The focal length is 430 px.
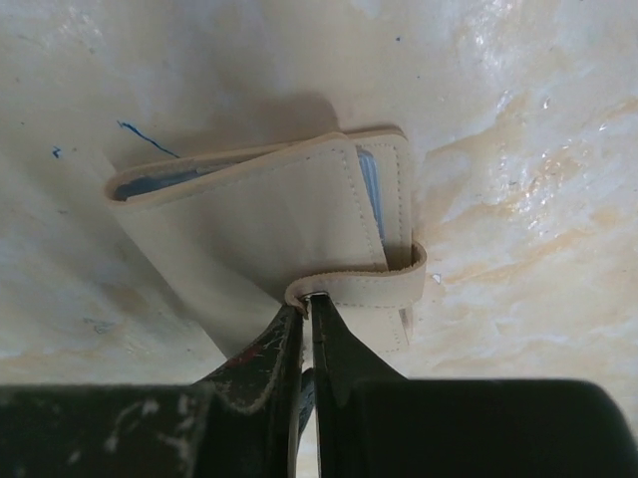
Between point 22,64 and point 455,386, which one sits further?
point 22,64

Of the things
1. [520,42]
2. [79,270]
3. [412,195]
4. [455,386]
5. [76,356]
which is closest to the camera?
[455,386]

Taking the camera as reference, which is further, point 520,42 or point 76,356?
point 76,356

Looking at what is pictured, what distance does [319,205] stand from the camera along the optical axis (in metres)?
0.113

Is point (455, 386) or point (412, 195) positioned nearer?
point (455, 386)

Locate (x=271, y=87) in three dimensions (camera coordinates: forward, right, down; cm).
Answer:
(10.2, -1.1, -3.6)

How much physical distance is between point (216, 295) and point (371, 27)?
8.9 cm

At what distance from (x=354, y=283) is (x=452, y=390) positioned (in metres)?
0.102

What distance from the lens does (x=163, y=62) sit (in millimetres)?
97

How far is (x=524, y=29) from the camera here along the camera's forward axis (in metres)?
0.093

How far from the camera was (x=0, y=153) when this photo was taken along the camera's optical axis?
0.115 m

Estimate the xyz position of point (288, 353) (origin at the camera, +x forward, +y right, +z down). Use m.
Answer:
(0.092, -0.006, 0.024)

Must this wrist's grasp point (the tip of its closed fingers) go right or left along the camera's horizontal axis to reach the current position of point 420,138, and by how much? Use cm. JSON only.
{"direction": "right", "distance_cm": 3.0}

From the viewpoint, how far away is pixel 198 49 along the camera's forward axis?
0.313ft

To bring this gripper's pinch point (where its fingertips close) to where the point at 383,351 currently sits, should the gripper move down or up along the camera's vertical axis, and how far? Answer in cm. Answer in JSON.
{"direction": "down", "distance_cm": 2.3}

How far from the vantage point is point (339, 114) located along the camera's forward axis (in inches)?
4.25

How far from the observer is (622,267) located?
156mm

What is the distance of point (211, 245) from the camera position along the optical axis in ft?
0.391

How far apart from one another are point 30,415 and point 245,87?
8.6cm

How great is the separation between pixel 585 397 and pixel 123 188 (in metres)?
0.112

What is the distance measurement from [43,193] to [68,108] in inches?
1.32

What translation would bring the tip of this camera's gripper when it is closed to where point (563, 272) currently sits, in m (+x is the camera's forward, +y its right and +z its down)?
(0.009, 0.094, -0.009)

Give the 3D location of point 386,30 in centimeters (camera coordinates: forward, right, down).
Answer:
(9.3, 1.5, -4.5)

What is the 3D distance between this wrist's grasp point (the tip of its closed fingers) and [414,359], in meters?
0.084

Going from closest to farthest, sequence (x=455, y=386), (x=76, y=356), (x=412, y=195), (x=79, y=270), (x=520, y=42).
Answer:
(x=455, y=386), (x=520, y=42), (x=412, y=195), (x=79, y=270), (x=76, y=356)

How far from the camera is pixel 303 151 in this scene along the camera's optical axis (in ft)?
0.330
